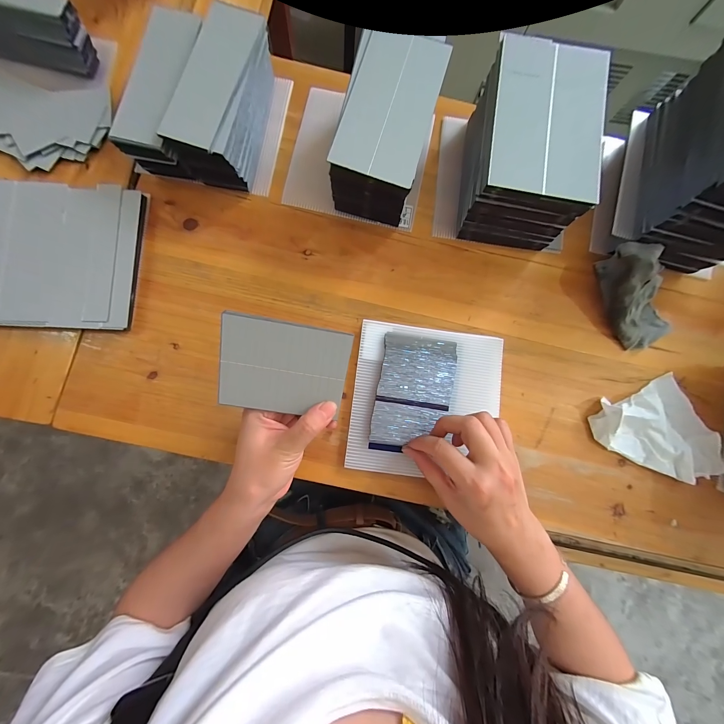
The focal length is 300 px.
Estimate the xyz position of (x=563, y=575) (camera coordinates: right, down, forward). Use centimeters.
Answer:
(18.3, 19.4, 27.6)

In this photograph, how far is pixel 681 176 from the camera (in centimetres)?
29.7

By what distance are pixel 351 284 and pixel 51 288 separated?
31.4 centimetres

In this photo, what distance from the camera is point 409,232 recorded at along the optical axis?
36.7 cm

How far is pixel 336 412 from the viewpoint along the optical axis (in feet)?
0.870

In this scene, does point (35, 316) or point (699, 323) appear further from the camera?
point (699, 323)

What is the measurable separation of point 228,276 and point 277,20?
80.7 cm

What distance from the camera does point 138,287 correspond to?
13.31 inches

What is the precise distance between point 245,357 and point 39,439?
1427 millimetres

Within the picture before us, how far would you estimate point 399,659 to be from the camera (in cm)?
21.4

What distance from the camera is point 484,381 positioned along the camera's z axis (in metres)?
0.341

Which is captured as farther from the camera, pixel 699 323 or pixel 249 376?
pixel 699 323

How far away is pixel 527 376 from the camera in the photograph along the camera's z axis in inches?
13.92

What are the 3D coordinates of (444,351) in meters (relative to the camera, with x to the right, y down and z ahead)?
(0.091, -0.011, 0.334)

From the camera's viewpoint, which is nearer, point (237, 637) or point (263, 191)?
point (237, 637)

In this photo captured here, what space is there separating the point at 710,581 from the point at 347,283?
23.43 inches

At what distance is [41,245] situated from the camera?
322 mm

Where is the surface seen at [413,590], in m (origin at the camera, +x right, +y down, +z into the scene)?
(0.044, 0.193, 0.257)

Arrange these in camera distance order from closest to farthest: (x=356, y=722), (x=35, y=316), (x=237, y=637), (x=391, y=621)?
1. (x=356, y=722)
2. (x=237, y=637)
3. (x=391, y=621)
4. (x=35, y=316)

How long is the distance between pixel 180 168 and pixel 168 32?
0.122 m

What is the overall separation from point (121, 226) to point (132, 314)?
98 millimetres

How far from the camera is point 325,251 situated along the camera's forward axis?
35.9 centimetres

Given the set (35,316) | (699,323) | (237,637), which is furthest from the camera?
(699,323)
